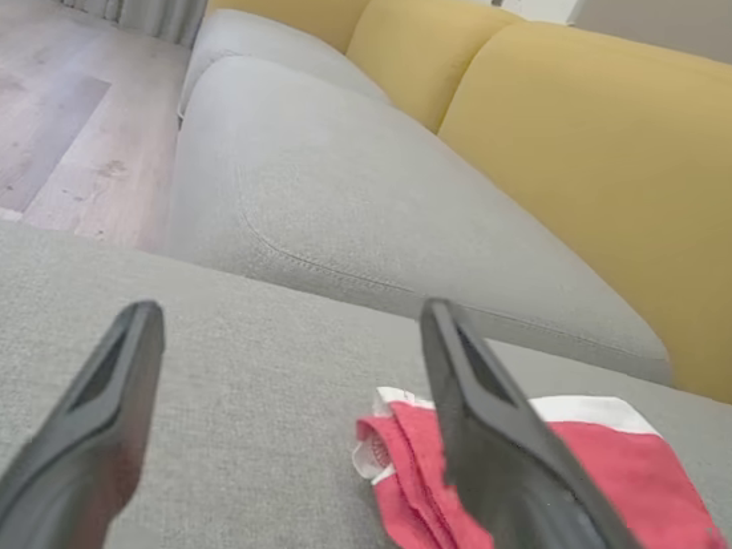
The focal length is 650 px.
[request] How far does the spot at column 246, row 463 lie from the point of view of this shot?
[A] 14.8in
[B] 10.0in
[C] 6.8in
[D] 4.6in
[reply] [B] 10.0in
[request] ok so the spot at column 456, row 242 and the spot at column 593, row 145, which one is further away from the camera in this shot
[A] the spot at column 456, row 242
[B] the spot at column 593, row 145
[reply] [B] the spot at column 593, row 145
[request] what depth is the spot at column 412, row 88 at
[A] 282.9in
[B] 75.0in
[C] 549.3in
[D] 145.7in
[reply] [B] 75.0in
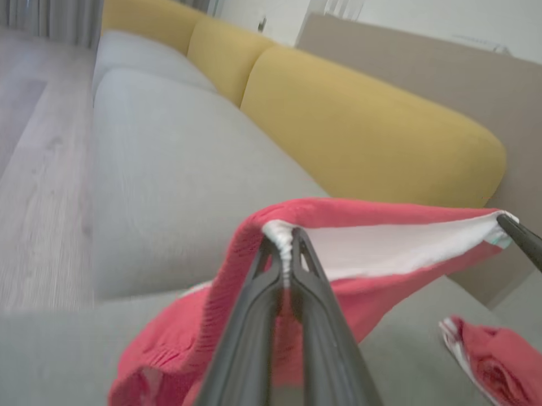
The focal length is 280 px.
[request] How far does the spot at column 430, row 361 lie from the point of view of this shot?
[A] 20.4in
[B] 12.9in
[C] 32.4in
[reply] [B] 12.9in
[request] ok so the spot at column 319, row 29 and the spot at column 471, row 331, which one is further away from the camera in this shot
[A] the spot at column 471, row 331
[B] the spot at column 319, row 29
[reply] [B] the spot at column 319, row 29
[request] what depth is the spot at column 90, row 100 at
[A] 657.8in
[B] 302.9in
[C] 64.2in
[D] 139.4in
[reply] [C] 64.2in
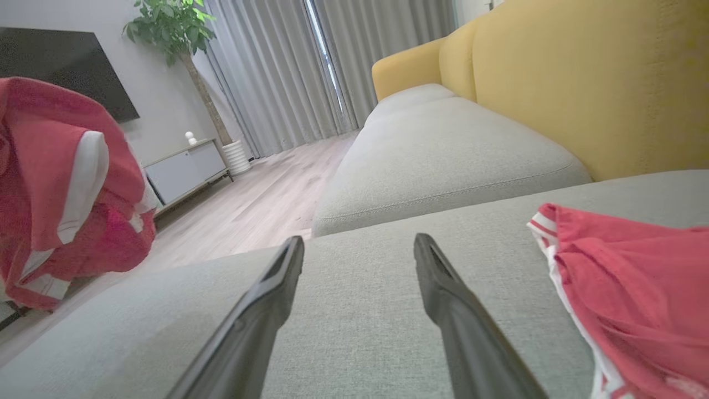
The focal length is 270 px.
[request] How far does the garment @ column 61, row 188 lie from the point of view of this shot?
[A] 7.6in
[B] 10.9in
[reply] [A] 7.6in
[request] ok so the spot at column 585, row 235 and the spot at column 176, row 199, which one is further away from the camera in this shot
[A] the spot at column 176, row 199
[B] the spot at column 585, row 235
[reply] [A] the spot at column 176, row 199
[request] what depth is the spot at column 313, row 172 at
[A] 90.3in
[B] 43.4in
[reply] [A] 90.3in
